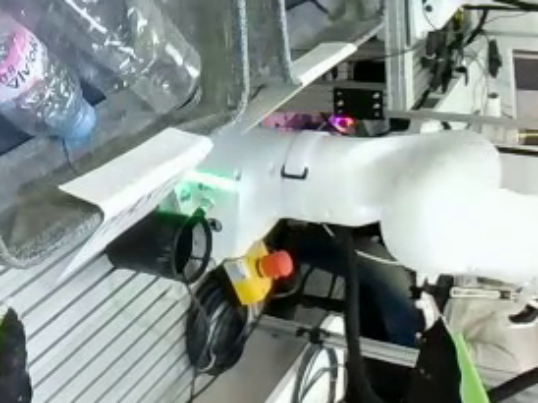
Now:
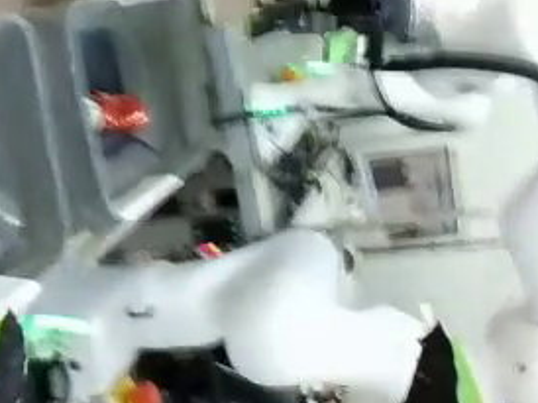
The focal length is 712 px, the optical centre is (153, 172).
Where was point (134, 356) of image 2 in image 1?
[275, 225]
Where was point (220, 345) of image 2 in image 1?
[371, 227]
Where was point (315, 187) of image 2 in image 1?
[463, 76]
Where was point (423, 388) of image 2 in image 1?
on the gripper
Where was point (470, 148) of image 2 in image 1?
out of view
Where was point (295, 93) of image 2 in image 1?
out of view
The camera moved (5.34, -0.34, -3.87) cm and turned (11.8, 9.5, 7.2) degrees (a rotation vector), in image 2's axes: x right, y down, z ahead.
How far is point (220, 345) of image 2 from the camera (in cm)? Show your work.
In image 1: (371, 227)
Lens distortion: too large to triangulate
Depth by eye ≈ 81.4 cm
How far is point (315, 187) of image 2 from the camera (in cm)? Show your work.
In image 1: (463, 76)
Lens distortion: too large to triangulate
Depth by eye ≈ 194.9 cm
